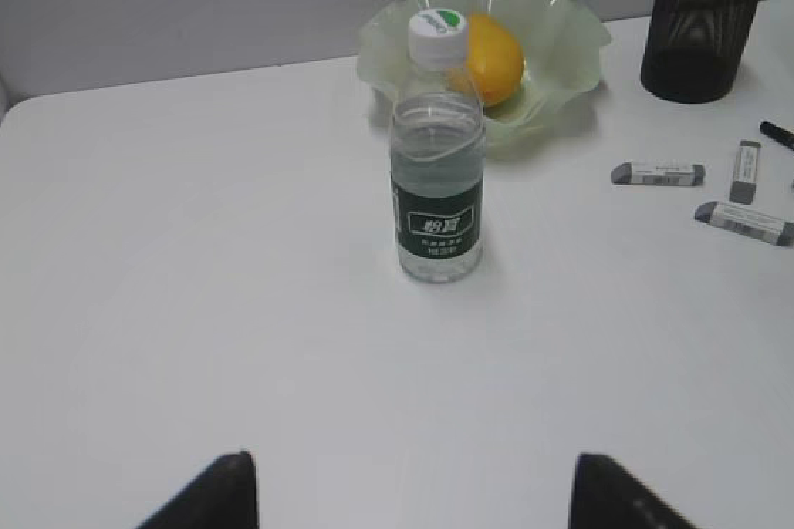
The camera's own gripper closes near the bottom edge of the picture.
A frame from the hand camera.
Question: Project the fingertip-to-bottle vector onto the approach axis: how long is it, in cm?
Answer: 31.3cm

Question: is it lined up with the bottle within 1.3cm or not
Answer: No

